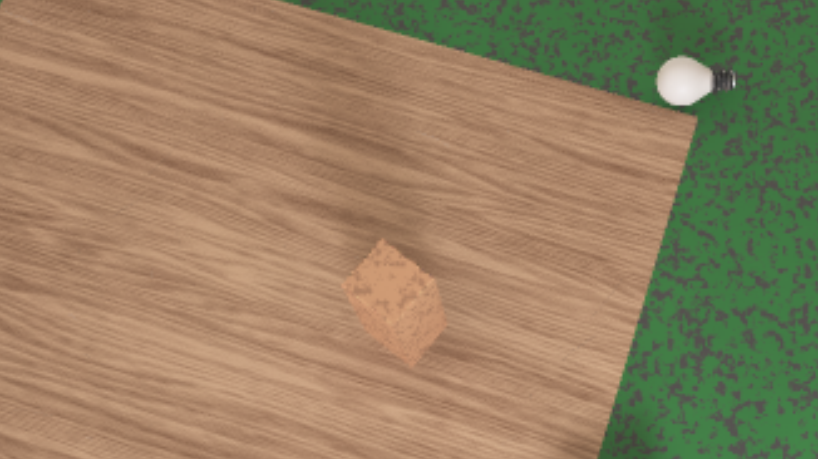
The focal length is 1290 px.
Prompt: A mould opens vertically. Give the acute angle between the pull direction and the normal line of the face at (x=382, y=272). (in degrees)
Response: 0

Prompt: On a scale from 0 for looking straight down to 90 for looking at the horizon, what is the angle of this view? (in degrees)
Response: 19

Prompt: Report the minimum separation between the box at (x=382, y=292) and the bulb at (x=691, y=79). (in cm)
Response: 19.6

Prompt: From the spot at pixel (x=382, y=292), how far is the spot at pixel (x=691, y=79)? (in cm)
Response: 24.8

